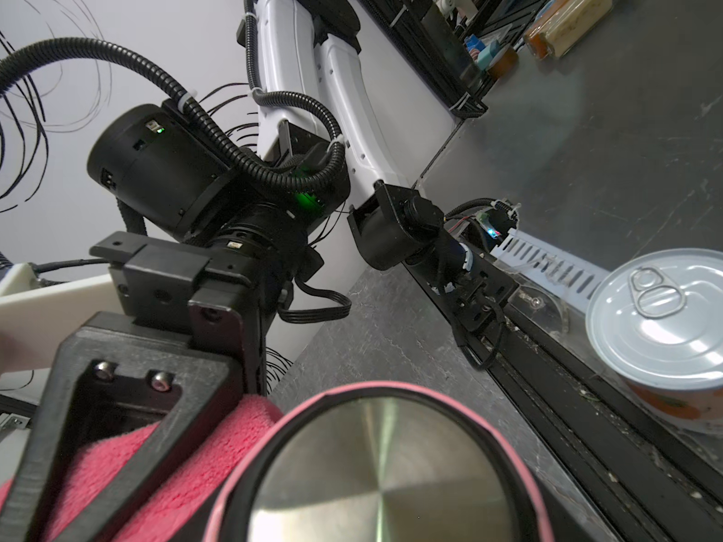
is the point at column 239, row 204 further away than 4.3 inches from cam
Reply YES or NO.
YES
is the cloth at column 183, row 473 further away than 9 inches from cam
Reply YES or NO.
NO
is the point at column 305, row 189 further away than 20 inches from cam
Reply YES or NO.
NO
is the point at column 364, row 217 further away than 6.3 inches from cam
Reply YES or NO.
YES
